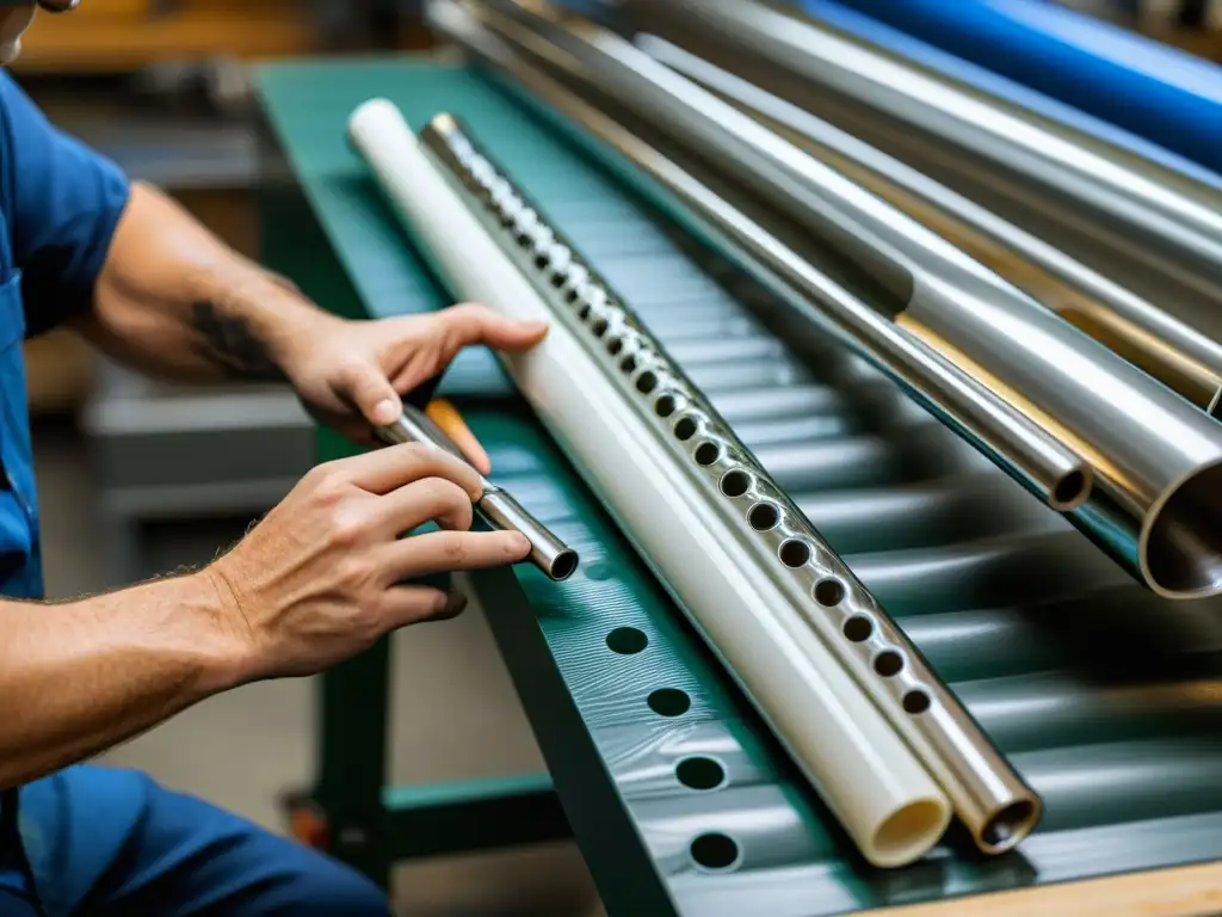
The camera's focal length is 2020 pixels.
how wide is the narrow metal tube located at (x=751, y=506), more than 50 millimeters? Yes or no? no
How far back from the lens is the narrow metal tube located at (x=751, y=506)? It's roughly 110.7 centimeters from the lens.
